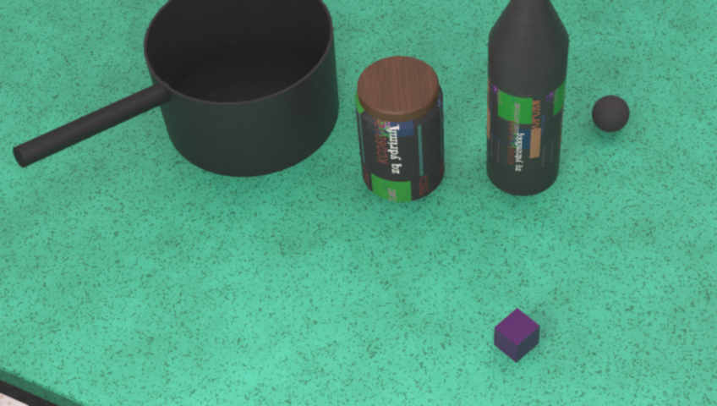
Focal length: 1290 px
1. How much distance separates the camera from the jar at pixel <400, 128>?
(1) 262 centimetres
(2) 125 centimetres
2
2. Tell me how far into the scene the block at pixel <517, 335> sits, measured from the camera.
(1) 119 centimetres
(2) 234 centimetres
1
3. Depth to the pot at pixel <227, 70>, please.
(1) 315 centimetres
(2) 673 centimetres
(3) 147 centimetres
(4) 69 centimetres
3
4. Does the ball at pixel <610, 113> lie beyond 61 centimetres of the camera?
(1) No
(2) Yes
2
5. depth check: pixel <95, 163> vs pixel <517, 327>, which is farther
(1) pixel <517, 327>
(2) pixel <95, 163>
2
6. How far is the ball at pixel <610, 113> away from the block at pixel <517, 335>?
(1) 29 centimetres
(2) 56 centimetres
1
